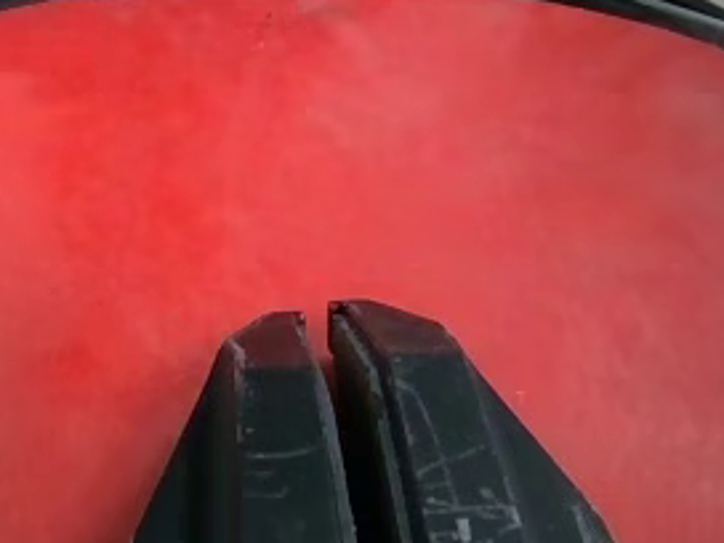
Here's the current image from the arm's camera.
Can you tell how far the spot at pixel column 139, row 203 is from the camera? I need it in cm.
12.0 centimetres
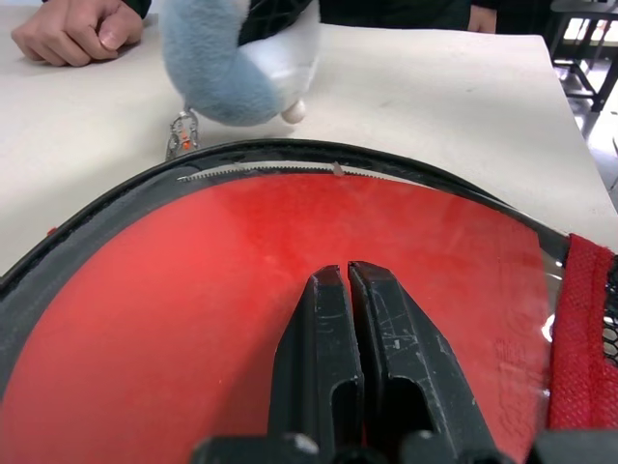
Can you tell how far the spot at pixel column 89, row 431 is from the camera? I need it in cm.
8.6 centimetres
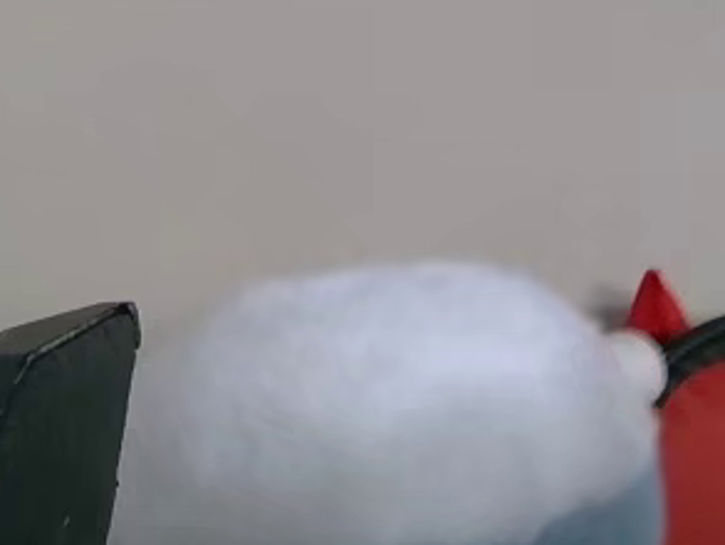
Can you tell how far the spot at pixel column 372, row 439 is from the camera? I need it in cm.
12.0 centimetres
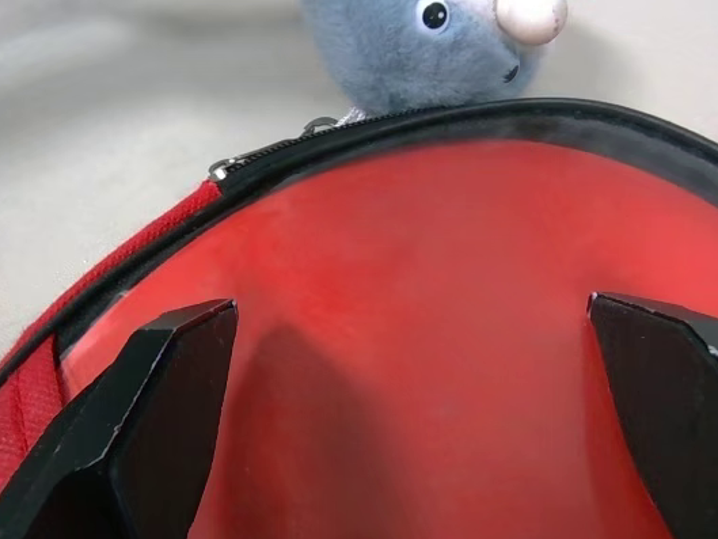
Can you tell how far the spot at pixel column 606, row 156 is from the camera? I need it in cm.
13.2 centimetres
